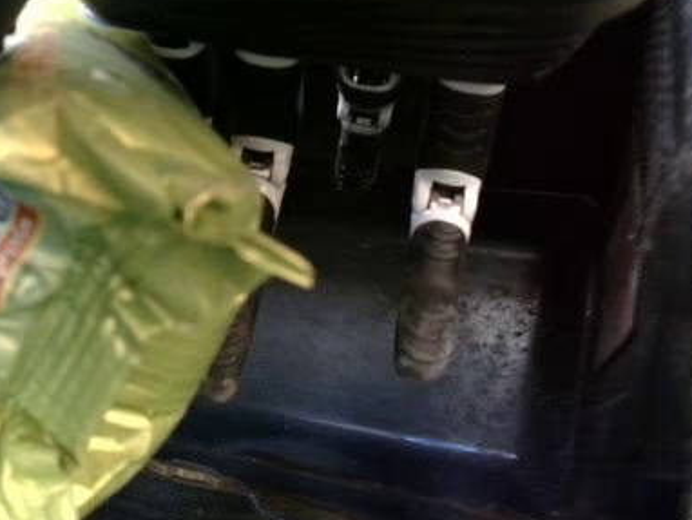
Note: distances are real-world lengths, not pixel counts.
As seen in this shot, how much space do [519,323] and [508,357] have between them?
0.069 feet

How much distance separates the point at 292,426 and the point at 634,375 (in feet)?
0.860

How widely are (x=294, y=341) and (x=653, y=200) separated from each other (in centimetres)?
28.2

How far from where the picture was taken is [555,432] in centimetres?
35.7

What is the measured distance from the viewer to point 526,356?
0.378m

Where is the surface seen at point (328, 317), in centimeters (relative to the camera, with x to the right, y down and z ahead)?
(-1.1, 3.6, 41.8)

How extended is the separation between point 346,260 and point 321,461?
0.125 m

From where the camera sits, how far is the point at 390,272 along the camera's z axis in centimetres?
41.4

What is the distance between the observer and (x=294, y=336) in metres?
0.421

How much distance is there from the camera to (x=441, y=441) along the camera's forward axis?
0.376m

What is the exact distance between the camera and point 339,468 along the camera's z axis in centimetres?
38.1

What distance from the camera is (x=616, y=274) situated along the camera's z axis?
0.237 m

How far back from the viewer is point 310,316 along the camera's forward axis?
42.1 centimetres

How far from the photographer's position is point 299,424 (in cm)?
40.3

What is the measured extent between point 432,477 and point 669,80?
0.271 meters

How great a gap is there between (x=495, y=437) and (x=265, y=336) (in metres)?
0.155

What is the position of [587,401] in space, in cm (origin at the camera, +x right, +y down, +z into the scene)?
(11.5, 6.8, 30.8)

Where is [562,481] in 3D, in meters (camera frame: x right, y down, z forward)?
(0.113, 0.116, 0.335)
